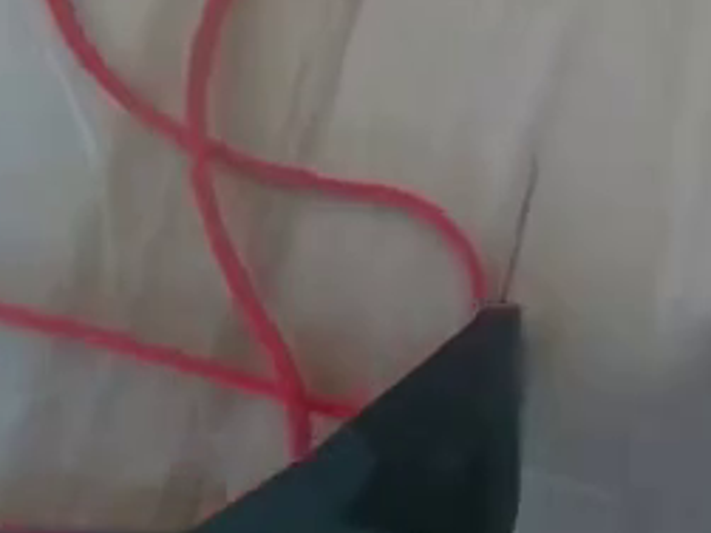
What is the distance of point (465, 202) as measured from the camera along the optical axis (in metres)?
0.113

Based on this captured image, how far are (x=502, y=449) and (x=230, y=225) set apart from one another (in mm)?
45

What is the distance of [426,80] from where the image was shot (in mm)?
115

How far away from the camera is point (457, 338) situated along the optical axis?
0.323 feet

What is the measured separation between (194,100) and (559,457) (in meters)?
0.062

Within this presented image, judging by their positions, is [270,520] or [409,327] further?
[409,327]

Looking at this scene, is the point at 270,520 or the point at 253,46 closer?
the point at 270,520

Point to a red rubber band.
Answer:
[75,330]

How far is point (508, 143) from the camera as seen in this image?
4.43 inches

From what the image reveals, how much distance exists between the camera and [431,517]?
0.216 feet

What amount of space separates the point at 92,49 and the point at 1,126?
0.014 m

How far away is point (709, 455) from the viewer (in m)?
0.106

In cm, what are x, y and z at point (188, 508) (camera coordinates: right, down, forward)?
(-1.9, 2.8, 11.5)

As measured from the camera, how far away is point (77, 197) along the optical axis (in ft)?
0.392

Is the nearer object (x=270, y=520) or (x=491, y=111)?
(x=270, y=520)

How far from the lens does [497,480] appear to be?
9.2 cm

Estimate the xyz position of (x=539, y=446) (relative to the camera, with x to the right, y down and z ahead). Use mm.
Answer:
(22, 22, 109)
